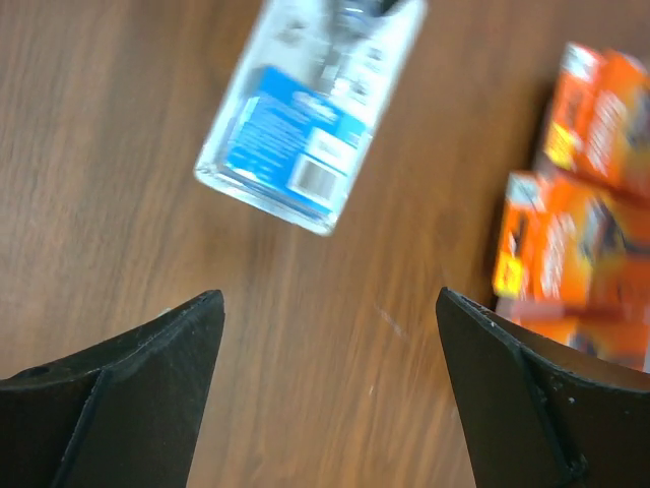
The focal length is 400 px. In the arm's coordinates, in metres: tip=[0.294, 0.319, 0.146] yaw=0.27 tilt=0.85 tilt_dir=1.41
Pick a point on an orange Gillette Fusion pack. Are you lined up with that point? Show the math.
Orange Gillette Fusion pack: pixel (574, 243)
Spot straight below the gripper: (244, 254)
Gap right in the image ≈ 0.265 m
Gap up in the image ≈ 0.001 m
Image right, in the arm's axes = (cos(yaw), sin(yaw)) = (cos(0.27), sin(0.27)) = (0.964, 0.267)
Image up, in the arm's axes = (-sin(yaw), cos(yaw)) = (-0.267, 0.964)
Move = gap right · image right + gap up · image up = 0.265 · (0.964, 0.267) + 0.001 · (-0.267, 0.964) = (0.255, 0.072) m
Target = tip + move = (0.294, 0.319) + (0.255, 0.072) = (0.549, 0.391) m
Distance to move = √(0.255² + 0.072²) = 0.265 m
Lined up (within 0.02 m)? 0.265 ≥ 0.02, so no
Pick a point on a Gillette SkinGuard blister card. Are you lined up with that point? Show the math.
Gillette SkinGuard blister card: pixel (306, 102)
Spot straight below the gripper: (244, 254)
Gap right in the image ≈ 0.037 m
Gap up in the image ≈ 0.100 m
Image right, in the arm's axes = (cos(yaw), sin(yaw)) = (cos(0.27), sin(0.27)) = (0.964, 0.267)
Image up, in the arm's axes = (-sin(yaw), cos(yaw)) = (-0.267, 0.964)
Move = gap right · image right + gap up · image up = 0.037 · (0.964, 0.267) + 0.100 · (-0.267, 0.964) = (0.009, 0.106) m
Target = tip + move = (0.294, 0.319) + (0.009, 0.106) = (0.303, 0.425) m
Distance to move = √(0.009² + 0.106²) = 0.106 m
Lined up (within 0.02 m)? 0.106 ≥ 0.02, so no
